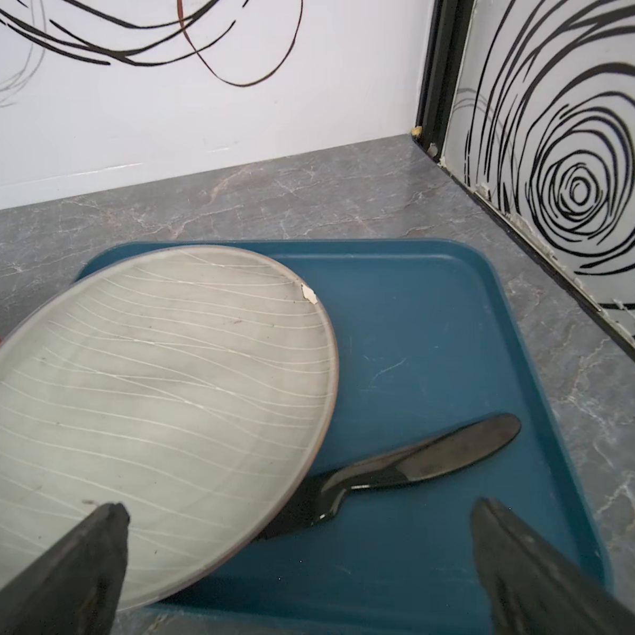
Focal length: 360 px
Prompt: fingers to the blue tray at pixel (x=379, y=572) how far
(Unit: inches)
Response: roughly 3 in

Prompt: distance from camera to the pale round plate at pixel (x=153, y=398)? (Unit: inches)
Response: roughly 8 in

Prompt: Give the lateral move that would center the gripper on the pale round plate. (Unit: inches)
Response: 3 in left

